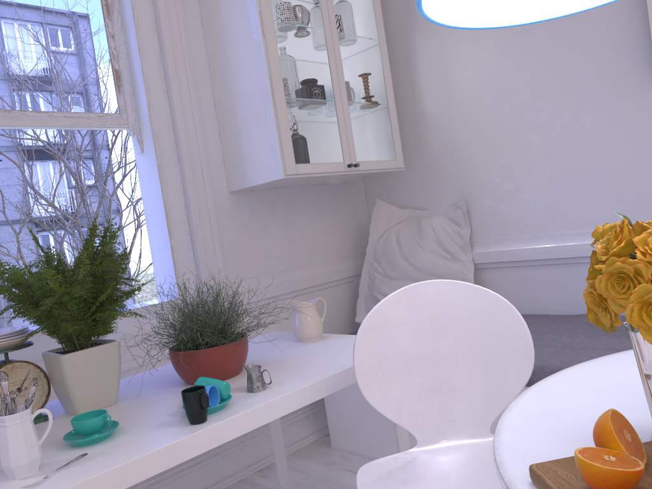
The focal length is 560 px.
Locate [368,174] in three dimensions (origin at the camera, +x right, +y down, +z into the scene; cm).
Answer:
(21, -35, 282)

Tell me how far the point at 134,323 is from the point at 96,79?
102 centimetres

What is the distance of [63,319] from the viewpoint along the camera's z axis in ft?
4.76

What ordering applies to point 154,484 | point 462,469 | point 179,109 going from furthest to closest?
point 179,109 > point 154,484 > point 462,469

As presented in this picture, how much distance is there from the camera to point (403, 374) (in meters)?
1.42

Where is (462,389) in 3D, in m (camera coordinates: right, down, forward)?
(0.35, 0.37, 1.43)

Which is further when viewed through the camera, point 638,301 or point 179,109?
point 179,109

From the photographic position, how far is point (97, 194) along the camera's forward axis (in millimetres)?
5540

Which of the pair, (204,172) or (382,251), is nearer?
(204,172)

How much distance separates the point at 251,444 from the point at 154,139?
1.40 meters

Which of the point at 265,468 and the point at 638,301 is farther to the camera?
the point at 265,468

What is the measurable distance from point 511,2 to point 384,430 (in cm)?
173

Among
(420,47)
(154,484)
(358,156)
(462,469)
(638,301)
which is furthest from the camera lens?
(420,47)

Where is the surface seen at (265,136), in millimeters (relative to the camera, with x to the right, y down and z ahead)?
(-253, -448, 2346)

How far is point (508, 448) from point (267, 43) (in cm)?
187

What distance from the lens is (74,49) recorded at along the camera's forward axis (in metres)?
2.28

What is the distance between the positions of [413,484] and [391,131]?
75.6 inches

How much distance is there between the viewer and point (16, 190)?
5.03 m

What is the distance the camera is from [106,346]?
1.53m

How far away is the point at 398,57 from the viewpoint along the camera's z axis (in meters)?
2.96

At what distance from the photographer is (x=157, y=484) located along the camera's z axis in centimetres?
221

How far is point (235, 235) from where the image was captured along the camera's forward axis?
2.58 metres

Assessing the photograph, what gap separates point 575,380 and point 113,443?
1.00 metres
